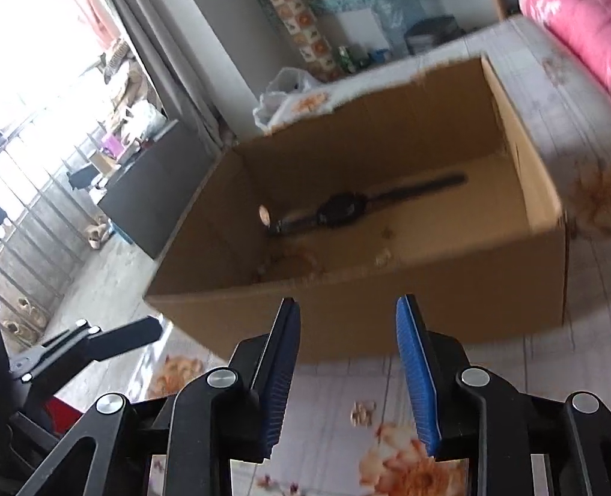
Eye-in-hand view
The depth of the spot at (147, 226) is 1.6 m.
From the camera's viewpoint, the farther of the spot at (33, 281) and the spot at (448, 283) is the spot at (33, 281).
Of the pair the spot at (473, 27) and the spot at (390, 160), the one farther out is the spot at (473, 27).
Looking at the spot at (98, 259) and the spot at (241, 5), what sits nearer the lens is the spot at (241, 5).
